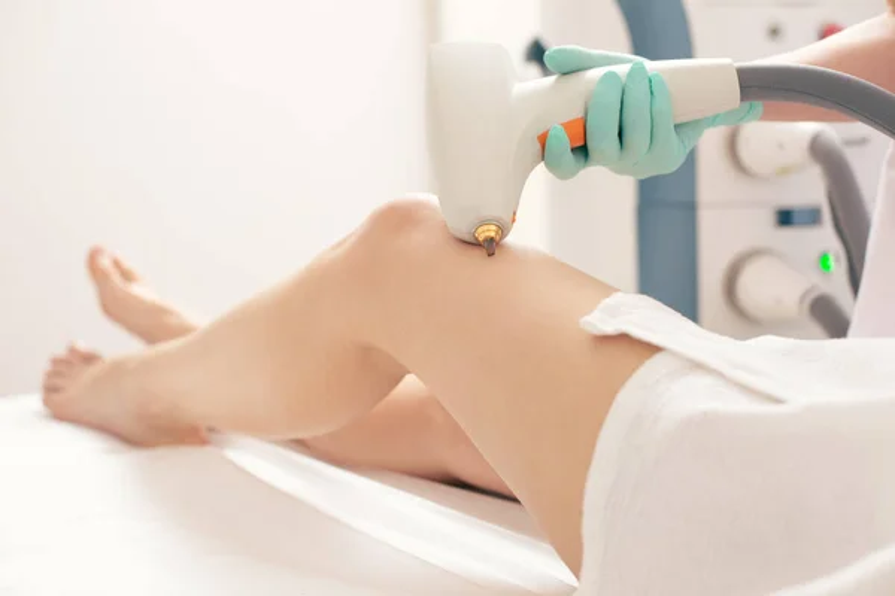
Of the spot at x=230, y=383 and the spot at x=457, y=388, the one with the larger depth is the spot at x=230, y=383.
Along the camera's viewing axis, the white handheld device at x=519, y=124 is 99.3 centimetres out.
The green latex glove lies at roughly 100.4 centimetres from the camera.
